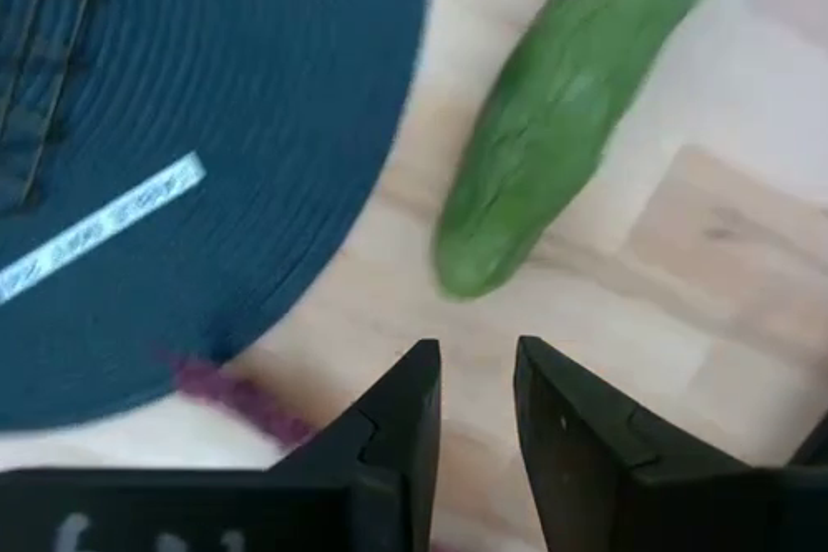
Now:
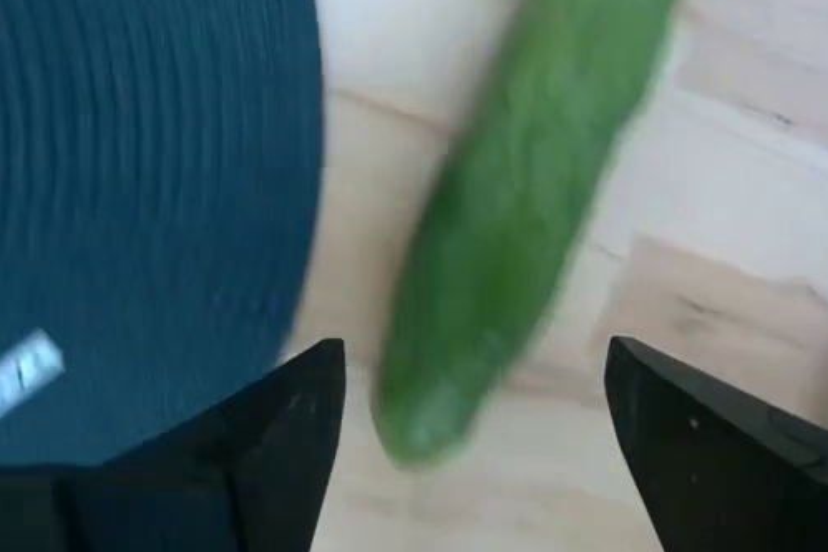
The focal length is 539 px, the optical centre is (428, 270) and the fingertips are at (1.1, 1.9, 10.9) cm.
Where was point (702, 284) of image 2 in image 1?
[741, 199]
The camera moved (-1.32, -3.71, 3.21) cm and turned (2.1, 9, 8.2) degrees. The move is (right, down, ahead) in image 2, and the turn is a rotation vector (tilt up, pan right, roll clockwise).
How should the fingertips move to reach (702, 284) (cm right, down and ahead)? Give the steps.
Same point in image 1: (741, 199)
Lens distortion: small
Corrected for the turn = (741, 199) rotated by (-2.1, -9, -8.2) degrees = (625, 189)
Shift in y = 189 - 284 = -95 px
Pixels from centre = 189 - 270 = -81 px
Depth = (focal length * move down - pixels from centre * move ahead) / shift = (539 * (-3.71) - (-81) * 3.21) / (-95) = (-1999.69 - (-260.01)) / (-95) = -1739.68 / (-95) = 18.3 cm
Right of the camera = (x - centre x) * depth / focal length = (702 - 428) * 18.3 / 539 = 9.3 cm
Down from the camera = (y - centre y) * depth / focal length = (284 - 270) * 18.3 / 539 = 0.5 cm
Offset = (right, down, depth) - fingertips = (9.3, 0.5, 18.3) - (1.1, 1.9, 10.9) = (8.2, -1.4, 7.4) cm
Between the fingers? no
